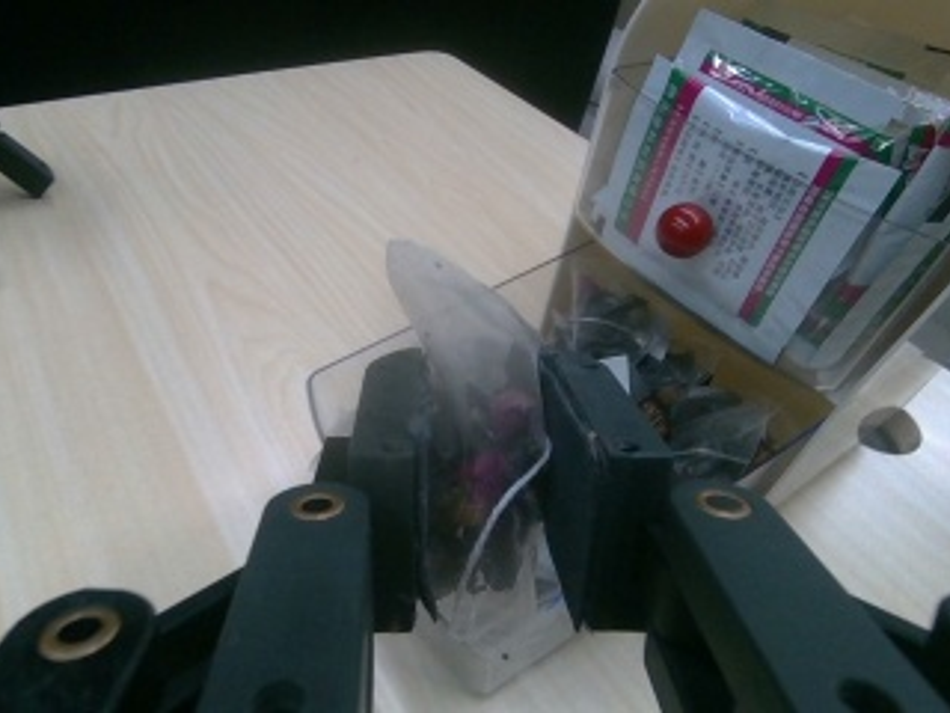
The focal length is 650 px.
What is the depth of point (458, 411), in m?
0.094
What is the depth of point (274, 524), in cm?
6.6
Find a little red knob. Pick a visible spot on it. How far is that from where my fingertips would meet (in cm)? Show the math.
Where the fingertips would meet: at (471, 394), depth ≈ 11.2 cm
Little red knob: at (687, 224), depth ≈ 20.0 cm
Forward = object depth - fingertip depth = 20.0 - 11.2 = 8.8 cm
Right of the fingertips ≈ 7.4 cm
Down from the fingertips ≈ -4.7 cm
Straight-line distance = √(forward² + right² + down²) = √(8.8² + 7.4² + (-4.7)²) = 12.4 cm
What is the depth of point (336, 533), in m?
0.065
